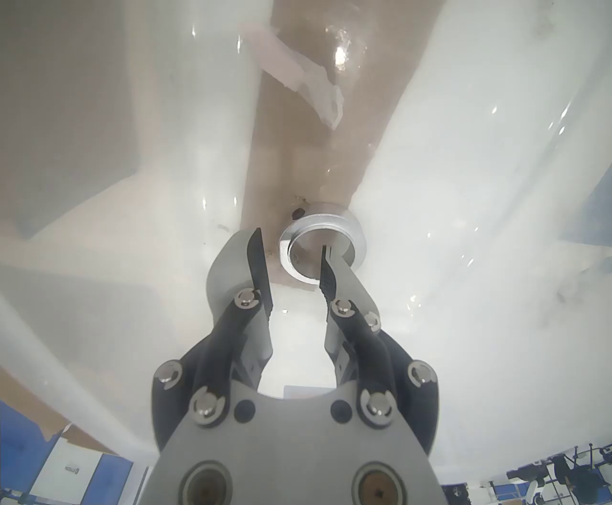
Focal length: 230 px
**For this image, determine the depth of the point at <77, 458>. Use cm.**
I'd estimate 260 centimeters.

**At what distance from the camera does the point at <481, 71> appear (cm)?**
It's roughly 9 centimeters from the lens.

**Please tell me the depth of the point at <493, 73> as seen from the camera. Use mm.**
87 millimeters.

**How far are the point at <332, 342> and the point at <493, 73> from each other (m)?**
I get 0.13 meters.

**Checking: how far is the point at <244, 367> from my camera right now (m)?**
Estimated at 0.08 meters.

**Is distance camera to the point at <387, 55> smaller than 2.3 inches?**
No.

